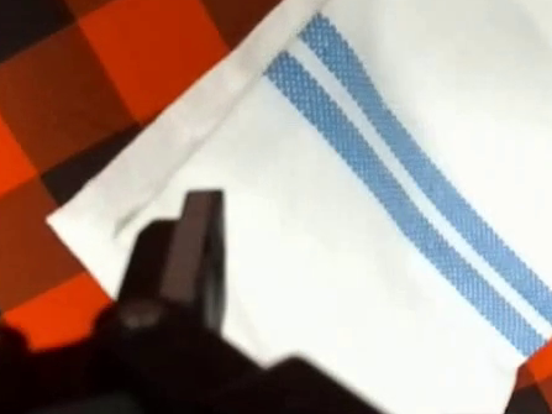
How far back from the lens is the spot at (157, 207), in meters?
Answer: 0.308 m.
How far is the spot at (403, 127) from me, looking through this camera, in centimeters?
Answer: 30.5 cm.
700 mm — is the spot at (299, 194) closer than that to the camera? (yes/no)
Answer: Yes.
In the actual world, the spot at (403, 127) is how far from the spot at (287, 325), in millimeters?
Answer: 81 mm.
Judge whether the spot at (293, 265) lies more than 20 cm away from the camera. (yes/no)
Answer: Yes.
